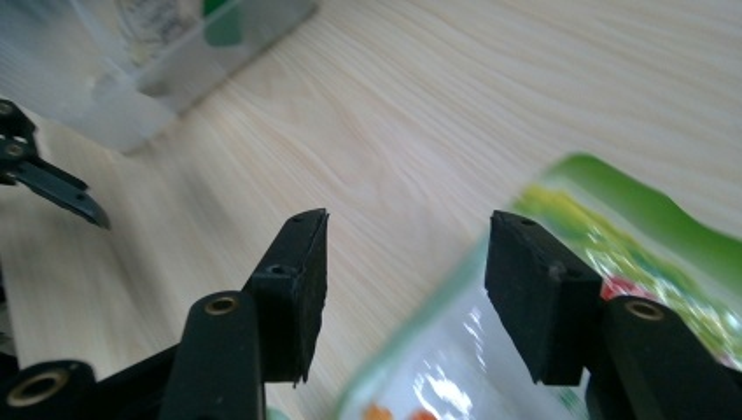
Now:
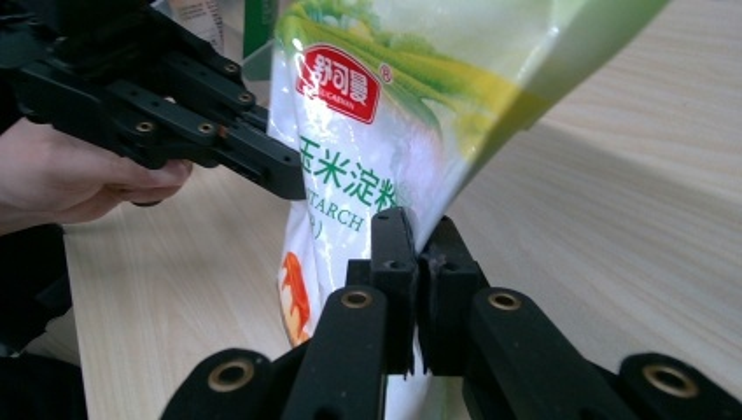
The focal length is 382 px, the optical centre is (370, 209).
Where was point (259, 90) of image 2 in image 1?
[228, 56]
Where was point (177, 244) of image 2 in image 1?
[135, 254]
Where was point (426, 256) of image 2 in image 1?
on the gripper
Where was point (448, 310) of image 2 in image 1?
on the gripper
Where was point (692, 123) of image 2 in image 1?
out of view
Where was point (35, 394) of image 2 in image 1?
out of view
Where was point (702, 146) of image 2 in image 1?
out of view
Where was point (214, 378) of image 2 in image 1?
on the gripper
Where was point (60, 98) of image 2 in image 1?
out of view
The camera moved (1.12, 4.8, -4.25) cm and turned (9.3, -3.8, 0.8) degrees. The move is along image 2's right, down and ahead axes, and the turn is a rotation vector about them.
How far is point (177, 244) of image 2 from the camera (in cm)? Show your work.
Same point in image 1: (135, 254)
Lens distortion: small
With the camera's turn undone = (135, 254) rotated by (-9.3, 3.8, -0.8) degrees = (163, 319)
Shift in y = 319 - 244 = 75 px
Pixels from centre = 319 - 209 = 110 px
Depth = (focal length × move down - pixels from centre × move ahead) / shift = (382 × 4.8 - 110 × (-4.25)) / 75 = (1833.6 - (-467.5)) / 75 = 2301.1 / 75 = 30.7 cm
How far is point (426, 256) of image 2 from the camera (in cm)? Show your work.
Same point in image 1: it moves with the camera, so can't triangulate
Depth ≈ 8.3 cm
